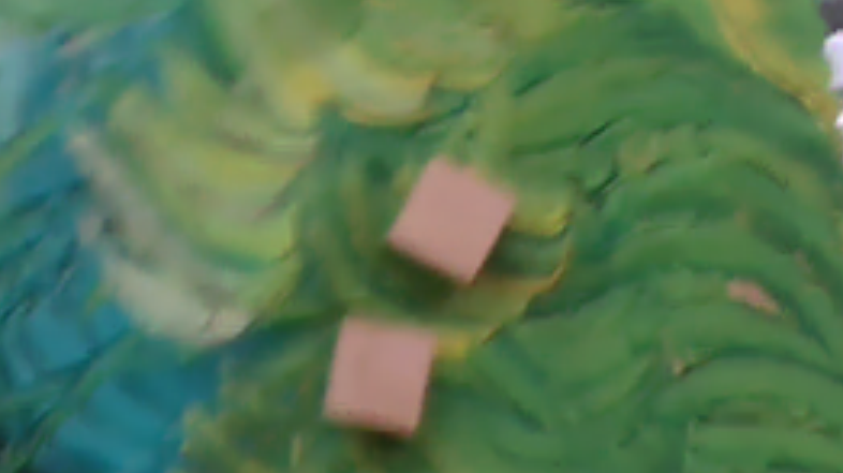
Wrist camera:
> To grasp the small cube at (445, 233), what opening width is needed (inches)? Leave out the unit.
0.8
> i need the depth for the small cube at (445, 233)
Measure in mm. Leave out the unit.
310
